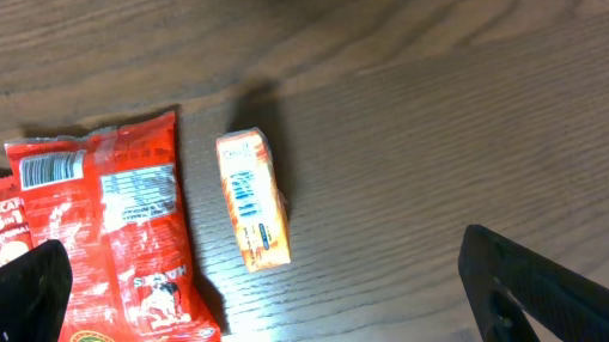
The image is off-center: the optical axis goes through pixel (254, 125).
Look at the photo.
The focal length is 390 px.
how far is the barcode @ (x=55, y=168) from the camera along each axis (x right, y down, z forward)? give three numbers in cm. (-12.2, 2.6, 23.6)
